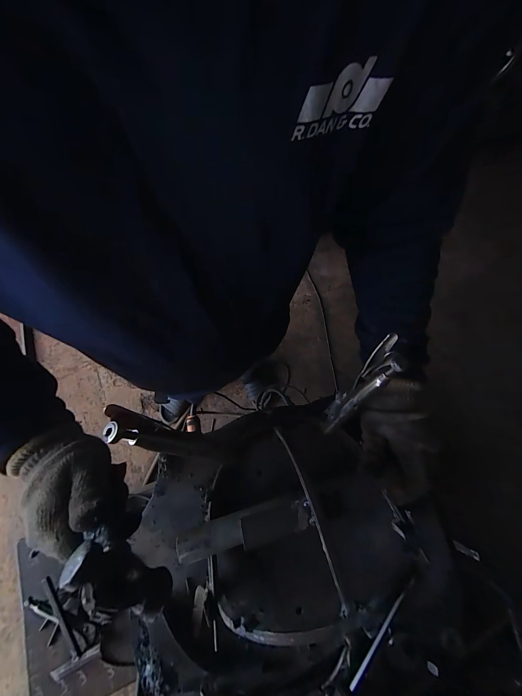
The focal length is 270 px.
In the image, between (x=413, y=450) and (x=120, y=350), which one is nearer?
(x=120, y=350)

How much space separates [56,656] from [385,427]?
2.510 feet

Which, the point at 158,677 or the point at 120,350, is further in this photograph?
the point at 158,677

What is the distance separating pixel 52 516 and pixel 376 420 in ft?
1.120

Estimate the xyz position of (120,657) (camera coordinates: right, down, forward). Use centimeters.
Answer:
(-26.8, 59.3, 52.4)

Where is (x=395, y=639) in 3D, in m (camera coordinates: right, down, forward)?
(0.172, 0.374, 0.351)

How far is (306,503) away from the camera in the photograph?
275 millimetres

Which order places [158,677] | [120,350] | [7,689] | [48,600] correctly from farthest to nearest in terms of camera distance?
[7,689] → [48,600] → [158,677] → [120,350]

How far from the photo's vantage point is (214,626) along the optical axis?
0.291 meters

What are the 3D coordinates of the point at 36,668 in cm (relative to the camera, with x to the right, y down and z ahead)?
(-42.7, 61.1, 52.1)

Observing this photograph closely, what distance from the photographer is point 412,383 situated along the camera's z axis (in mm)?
339

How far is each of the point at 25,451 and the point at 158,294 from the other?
19.5 cm

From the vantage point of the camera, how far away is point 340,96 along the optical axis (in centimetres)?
14.0

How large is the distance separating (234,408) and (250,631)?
0.946 metres

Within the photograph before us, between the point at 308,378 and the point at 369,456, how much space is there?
905mm

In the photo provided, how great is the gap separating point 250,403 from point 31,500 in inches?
39.33

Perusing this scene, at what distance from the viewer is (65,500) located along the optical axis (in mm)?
219

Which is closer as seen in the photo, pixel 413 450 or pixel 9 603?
pixel 413 450

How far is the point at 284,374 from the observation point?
126.5 cm

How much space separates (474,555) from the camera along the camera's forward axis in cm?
34.6

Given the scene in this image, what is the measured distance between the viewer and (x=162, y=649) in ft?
1.017

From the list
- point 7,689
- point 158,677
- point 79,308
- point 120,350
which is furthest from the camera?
point 7,689

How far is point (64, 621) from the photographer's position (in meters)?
0.526
